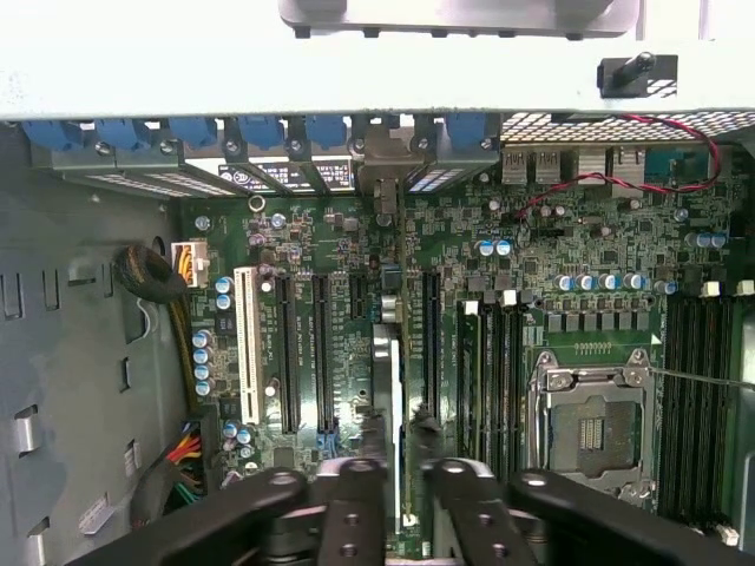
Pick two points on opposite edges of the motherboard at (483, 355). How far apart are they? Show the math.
Real size ~ 31.0 cm
Edges: (197, 391), (731, 325)
Size in pixels = sqrt((731 - 197)**2 + (391 - 325)**2) = 538 px
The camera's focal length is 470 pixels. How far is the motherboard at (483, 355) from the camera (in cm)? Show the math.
Depth = focal length * real size / size in pixels = 470 * 31.0 / 538 = 27.1 cm
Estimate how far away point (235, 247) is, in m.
0.258
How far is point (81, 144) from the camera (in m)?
0.142
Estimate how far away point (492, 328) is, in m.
0.264
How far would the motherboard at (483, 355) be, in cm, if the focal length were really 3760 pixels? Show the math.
Depth = focal length * real size / size in pixels = 3760 * 31.0 / 538 = 216.7 cm
